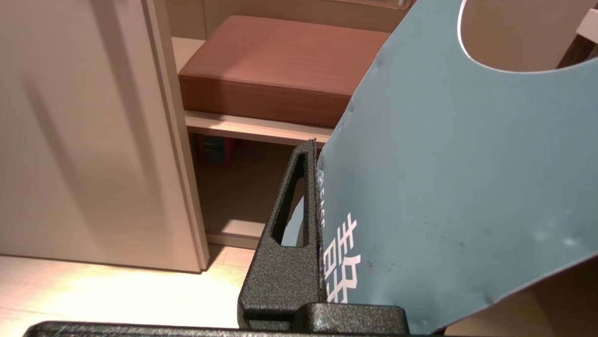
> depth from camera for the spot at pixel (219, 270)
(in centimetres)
Maybe 86.9cm.
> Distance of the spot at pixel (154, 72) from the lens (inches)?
Estimated at 19.4in.
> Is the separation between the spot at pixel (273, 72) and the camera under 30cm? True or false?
False.
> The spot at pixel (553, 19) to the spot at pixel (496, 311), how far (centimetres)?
Around 72.6cm, point to point.
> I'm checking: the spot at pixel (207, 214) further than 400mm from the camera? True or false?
True.
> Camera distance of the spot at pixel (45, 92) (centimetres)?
About 52.4cm from the camera.
